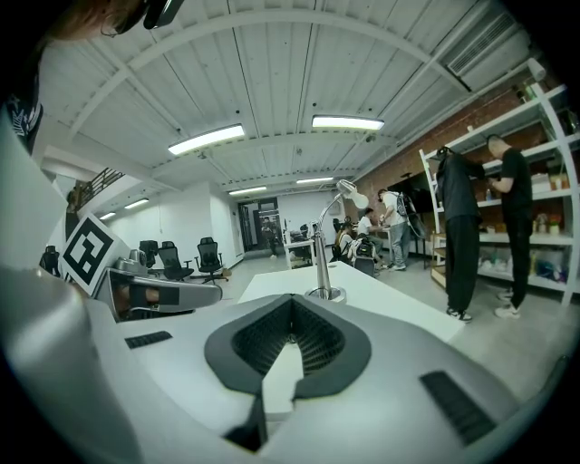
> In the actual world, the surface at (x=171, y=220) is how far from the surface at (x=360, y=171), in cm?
approximately 622.3cm
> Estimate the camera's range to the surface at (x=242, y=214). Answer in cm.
approximately 510.7cm
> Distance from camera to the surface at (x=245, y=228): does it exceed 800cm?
no
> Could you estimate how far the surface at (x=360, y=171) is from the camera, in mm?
approximately 4202mm
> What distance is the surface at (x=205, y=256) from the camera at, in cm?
approximately 301.9cm
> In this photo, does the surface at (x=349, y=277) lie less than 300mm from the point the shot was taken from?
no
